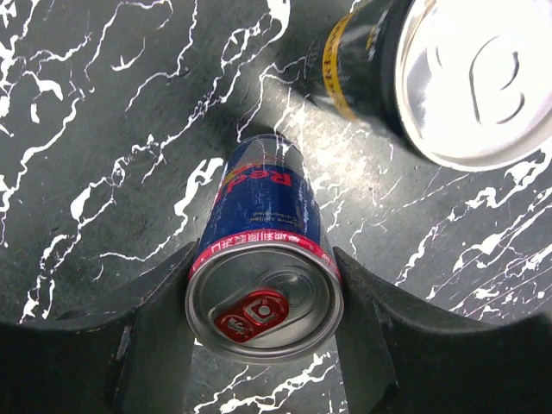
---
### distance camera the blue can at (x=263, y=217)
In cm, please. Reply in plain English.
The blue can at (x=263, y=217) sits about 11.1cm away.

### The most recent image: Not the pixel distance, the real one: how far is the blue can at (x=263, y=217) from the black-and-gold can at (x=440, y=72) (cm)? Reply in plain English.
About 6.4cm apart.

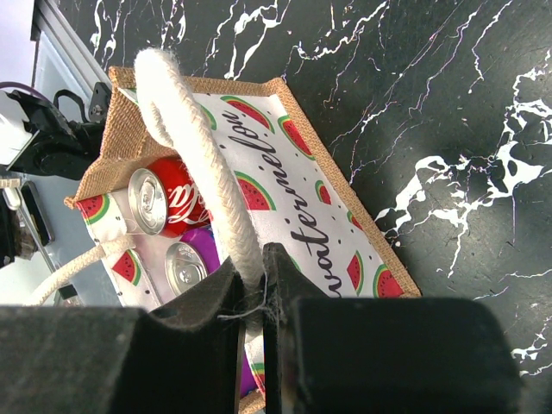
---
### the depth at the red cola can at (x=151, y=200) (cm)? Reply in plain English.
It's about 26.0cm away.

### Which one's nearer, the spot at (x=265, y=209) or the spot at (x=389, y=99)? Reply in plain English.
The spot at (x=265, y=209) is nearer.

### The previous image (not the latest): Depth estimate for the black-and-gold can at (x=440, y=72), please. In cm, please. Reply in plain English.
Close to 8.6cm.

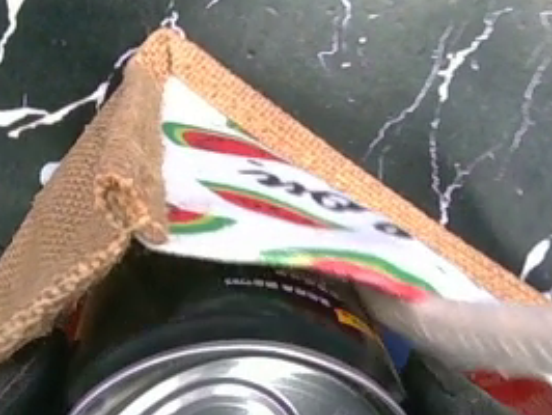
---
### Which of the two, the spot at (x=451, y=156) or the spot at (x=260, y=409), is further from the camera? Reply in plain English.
The spot at (x=451, y=156) is further away.

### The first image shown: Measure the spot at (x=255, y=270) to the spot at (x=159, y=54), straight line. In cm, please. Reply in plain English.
Around 16.8cm.

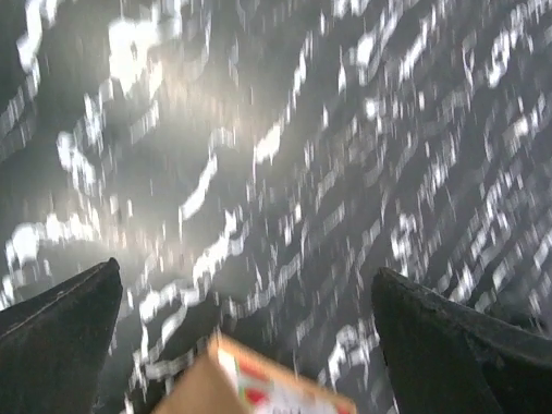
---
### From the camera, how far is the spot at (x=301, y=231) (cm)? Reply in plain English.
38.3cm.

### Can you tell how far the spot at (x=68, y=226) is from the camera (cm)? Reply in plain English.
Its depth is about 29.0cm.

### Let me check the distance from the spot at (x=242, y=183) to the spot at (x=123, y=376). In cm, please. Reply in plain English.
19.0cm

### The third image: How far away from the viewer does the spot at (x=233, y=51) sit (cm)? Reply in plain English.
25.8cm, roughly.

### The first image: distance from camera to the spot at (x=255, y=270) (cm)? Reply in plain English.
It's about 10.4cm away.

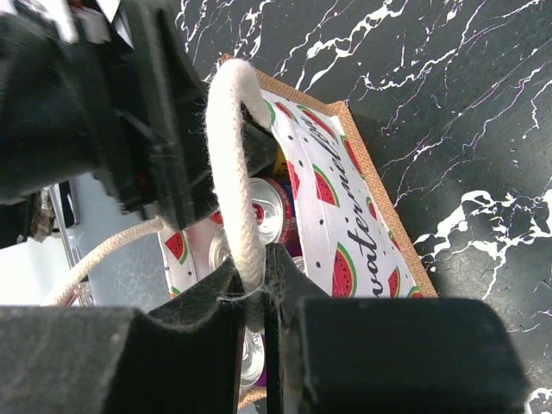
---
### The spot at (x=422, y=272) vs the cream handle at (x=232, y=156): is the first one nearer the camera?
nope

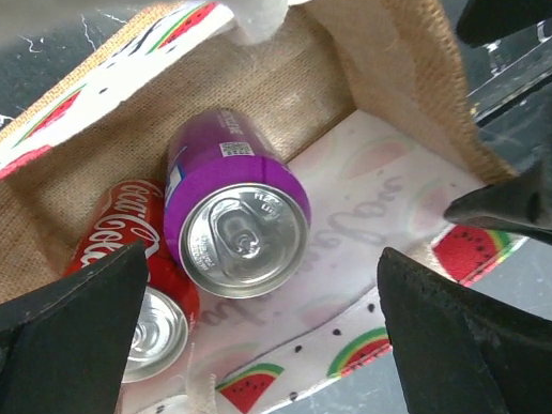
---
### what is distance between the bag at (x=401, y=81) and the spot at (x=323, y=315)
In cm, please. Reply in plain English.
I get 10.9cm.

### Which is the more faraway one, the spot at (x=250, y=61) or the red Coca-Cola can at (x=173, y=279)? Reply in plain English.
The more distant is the spot at (x=250, y=61).

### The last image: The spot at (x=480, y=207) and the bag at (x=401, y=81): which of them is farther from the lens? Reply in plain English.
The bag at (x=401, y=81).

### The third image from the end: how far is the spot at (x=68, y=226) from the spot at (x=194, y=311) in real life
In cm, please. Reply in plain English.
Around 12.7cm, point to point.

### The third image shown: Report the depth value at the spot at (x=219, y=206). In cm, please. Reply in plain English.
Somewhere near 14.9cm.

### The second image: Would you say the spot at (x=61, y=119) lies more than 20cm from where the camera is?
yep

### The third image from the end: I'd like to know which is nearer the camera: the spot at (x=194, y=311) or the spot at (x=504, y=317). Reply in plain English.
The spot at (x=194, y=311) is closest.

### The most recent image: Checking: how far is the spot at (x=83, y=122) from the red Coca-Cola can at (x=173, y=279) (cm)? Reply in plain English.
It comes to 8.5cm.

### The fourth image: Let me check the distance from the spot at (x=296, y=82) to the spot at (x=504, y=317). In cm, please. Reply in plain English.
Looks like 44.6cm.

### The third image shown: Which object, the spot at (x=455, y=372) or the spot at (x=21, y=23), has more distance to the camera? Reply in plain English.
the spot at (x=21, y=23)

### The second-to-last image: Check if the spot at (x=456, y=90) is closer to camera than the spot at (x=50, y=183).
nope

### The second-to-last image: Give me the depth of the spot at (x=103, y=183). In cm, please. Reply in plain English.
The camera is 16.2cm from the spot at (x=103, y=183).

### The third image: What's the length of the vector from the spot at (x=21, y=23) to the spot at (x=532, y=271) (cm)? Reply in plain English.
About 19.0cm.

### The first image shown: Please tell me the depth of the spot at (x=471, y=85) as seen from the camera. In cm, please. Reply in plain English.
Approximately 8.7cm.

